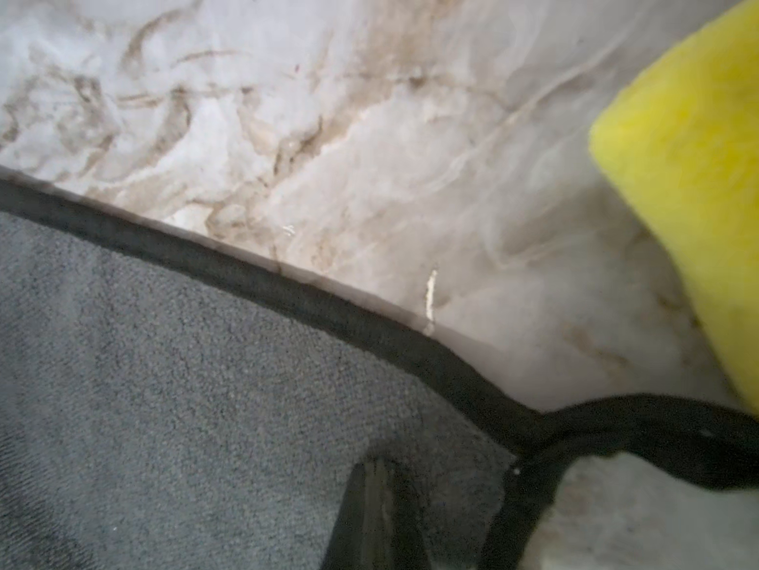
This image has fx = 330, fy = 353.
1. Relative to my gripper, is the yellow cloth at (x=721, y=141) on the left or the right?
Right, that's it.
